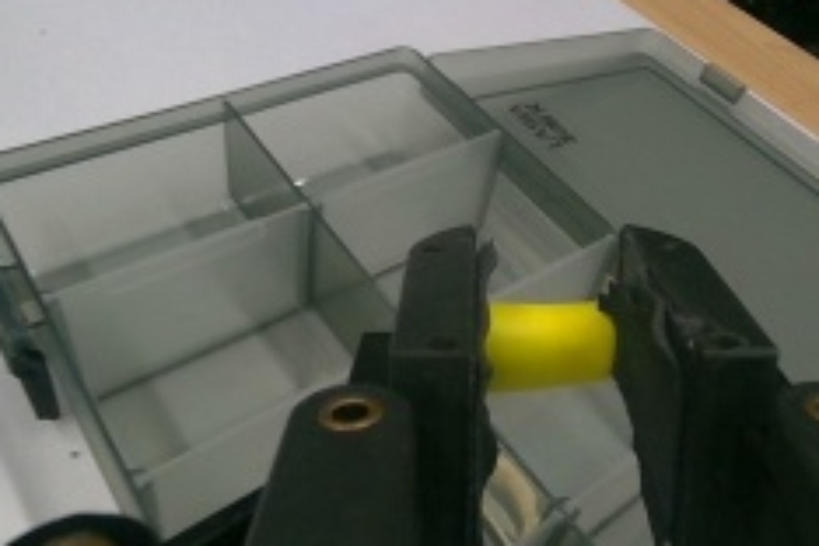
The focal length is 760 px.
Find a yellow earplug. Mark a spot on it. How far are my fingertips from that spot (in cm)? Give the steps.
Where the fingertips would meet: at (541, 286), depth ≈ 11.2 cm
Yellow earplug: at (547, 344), depth ≈ 9.3 cm
Ahead = object depth − fingertip depth = 9.3 − 11.2 = -1.9 cm
Right of the fingertips ≈ -0.1 cm
Down from the fingertips ≈ 0.6 cm
Distance = √(ahead² + right² + down²) = √((-1.9)² + (-0.1)² + 0.6²) = 2.0 cm
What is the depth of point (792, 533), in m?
0.066
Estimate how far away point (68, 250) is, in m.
0.207
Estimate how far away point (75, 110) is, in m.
0.262
